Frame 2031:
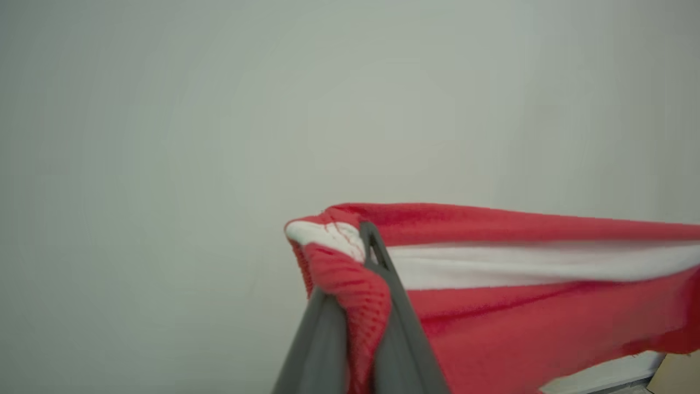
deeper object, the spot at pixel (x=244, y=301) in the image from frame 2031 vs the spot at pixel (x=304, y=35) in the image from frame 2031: The spot at pixel (x=244, y=301) in the image from frame 2031
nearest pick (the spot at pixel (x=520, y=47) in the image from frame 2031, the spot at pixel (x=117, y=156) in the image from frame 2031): The spot at pixel (x=117, y=156) in the image from frame 2031
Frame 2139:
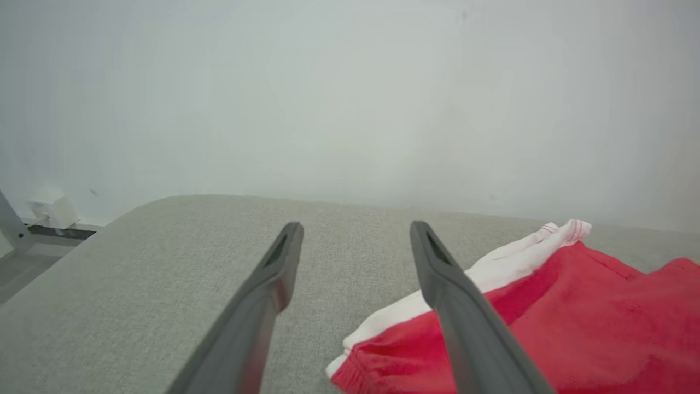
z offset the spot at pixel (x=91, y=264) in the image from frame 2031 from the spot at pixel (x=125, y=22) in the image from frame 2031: 6.2 centimetres
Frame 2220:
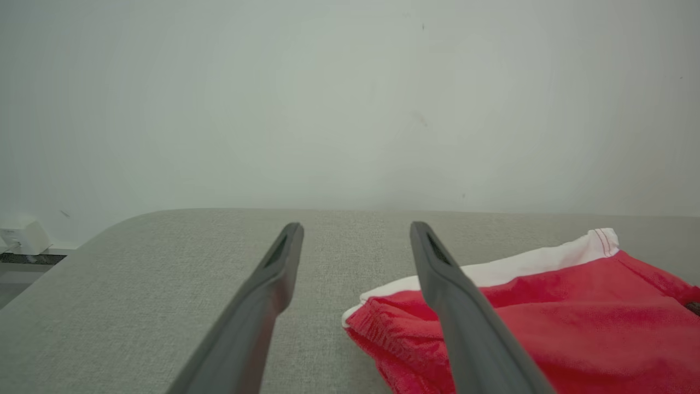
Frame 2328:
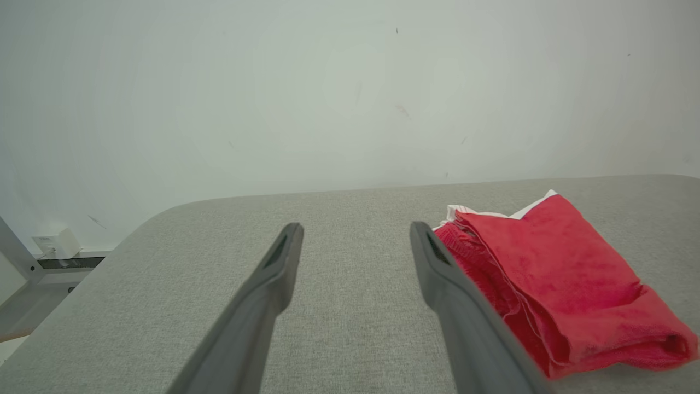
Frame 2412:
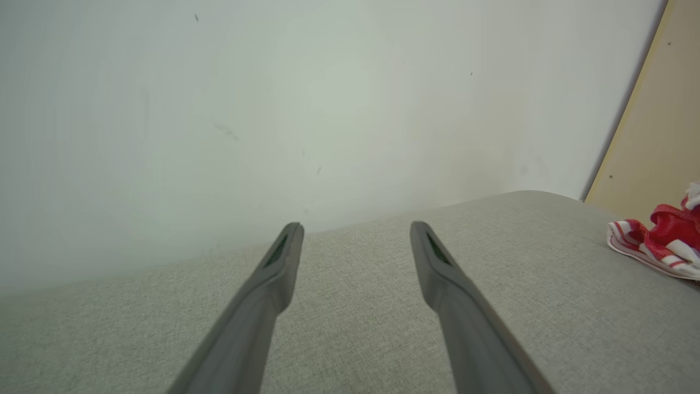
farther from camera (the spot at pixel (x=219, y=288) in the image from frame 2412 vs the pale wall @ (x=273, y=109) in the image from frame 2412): The pale wall @ (x=273, y=109) in the image from frame 2412
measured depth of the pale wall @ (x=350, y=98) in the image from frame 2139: 53.4 centimetres
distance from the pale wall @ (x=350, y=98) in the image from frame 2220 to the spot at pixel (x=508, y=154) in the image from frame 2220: 37.6 centimetres
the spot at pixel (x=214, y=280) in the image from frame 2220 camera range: 25.2 centimetres
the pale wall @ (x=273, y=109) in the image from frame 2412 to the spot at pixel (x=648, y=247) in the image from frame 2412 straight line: 54.3 centimetres
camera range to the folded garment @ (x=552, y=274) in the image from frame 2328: 20.5 centimetres
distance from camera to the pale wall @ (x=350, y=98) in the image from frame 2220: 54.5 centimetres
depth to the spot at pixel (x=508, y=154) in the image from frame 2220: 60.6 centimetres
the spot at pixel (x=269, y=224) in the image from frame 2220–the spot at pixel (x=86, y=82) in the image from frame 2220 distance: 55.7 centimetres
